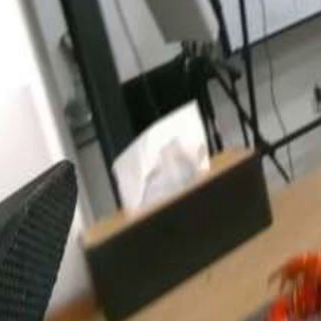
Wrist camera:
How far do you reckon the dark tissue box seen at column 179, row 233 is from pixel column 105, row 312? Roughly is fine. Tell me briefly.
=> About 10 centimetres apart.
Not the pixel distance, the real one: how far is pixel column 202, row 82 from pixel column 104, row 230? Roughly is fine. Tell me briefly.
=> Roughly 157 centimetres in a straight line.
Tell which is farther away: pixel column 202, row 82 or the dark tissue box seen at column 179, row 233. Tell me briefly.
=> Pixel column 202, row 82 is farther.
